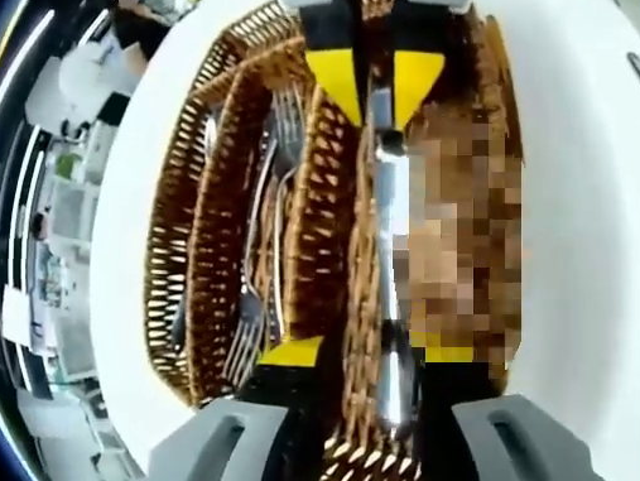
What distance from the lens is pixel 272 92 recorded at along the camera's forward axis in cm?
20.1

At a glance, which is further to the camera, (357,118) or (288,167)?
(288,167)

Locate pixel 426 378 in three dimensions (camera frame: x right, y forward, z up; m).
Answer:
(0.031, 0.070, -0.043)

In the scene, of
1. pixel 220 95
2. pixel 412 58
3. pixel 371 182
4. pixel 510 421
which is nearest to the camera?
pixel 510 421

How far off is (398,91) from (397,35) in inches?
1.03

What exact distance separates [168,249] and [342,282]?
0.566 ft

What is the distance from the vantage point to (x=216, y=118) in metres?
0.23

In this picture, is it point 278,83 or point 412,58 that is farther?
point 278,83

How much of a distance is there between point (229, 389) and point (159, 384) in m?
0.21

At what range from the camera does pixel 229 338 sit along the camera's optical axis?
0.599 feet

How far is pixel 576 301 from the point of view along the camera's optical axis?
8.5 cm

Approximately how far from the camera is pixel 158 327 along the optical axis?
20.7cm

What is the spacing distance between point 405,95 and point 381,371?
0.437 feet

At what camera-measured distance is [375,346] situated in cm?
12.7

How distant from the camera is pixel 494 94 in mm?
77

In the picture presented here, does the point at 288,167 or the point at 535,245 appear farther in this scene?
the point at 288,167

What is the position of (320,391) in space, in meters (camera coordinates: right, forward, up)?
(-0.001, 0.078, -0.050)

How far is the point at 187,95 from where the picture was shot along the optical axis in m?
0.22

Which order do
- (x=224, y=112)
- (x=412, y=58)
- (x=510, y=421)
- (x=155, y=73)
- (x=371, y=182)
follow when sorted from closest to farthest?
(x=510, y=421) < (x=412, y=58) < (x=371, y=182) < (x=224, y=112) < (x=155, y=73)

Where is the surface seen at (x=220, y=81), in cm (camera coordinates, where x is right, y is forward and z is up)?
(-9.3, 19.4, 13.7)

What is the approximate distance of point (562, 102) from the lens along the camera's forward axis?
93mm

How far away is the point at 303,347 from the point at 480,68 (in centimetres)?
14.0

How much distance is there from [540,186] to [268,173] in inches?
7.02
